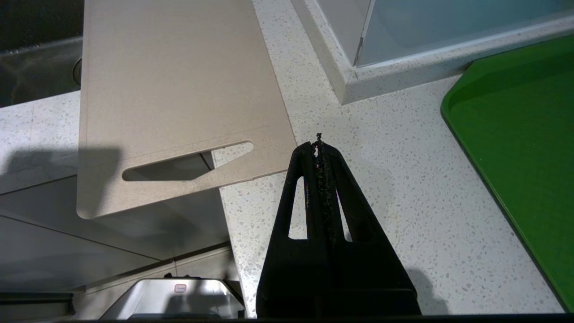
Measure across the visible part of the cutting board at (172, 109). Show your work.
True size ≈ 25.1 cm
Endpoints: (80, 109), (286, 109)
Apparent size = 286 − 80 = 206 px
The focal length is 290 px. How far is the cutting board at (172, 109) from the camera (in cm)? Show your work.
Distance from the camera = focal length × true size ÷ apparent size = 290 × 25.1 ÷ 206 = 35.3 cm
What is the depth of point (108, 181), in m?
0.31
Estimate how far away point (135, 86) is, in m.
0.37
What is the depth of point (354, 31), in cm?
30.4
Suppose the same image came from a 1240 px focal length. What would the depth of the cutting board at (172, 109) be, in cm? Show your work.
Distance from the camera = focal length × true size ÷ apparent size = 1240 × 25.1 ÷ 206 = 151.1 cm
